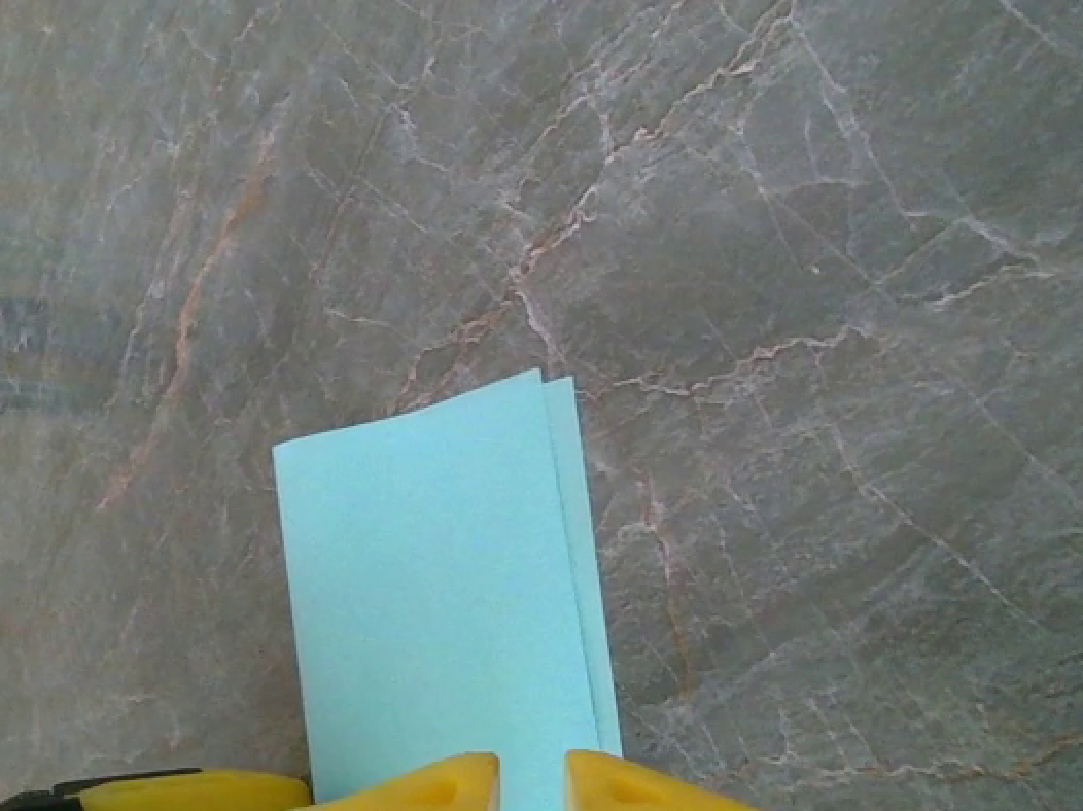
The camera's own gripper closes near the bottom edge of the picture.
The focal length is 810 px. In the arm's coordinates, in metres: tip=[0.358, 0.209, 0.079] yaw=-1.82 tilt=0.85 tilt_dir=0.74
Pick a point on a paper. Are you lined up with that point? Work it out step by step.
Paper: pixel (437, 523)
Spot straight below the gripper: (779, 685)
Gap right in the picture ≈ -0.086 m
Gap up in the picture ≈ 0.023 m
Picture right, in the arm's axes = (cos(yaw), sin(yaw)) = (cos(-1.82), sin(-1.82)) = (-0.247, -0.969)
Picture up, in the arm's axes = (-sin(yaw), cos(yaw)) = (0.969, -0.247)
Move = gap right · picture right + gap up · picture up = -0.086 · (-0.247, -0.969) + 0.023 · (0.969, -0.247) = (0.044, 0.078) m
New position = tip + move = (0.358, 0.209) + (0.044, 0.078) = (0.402, 0.287) m
Distance to move = √(0.044² + 0.078²) = 0.090 m
Lined up (within 0.02 m)? 0.090 ≥ 0.02, so no
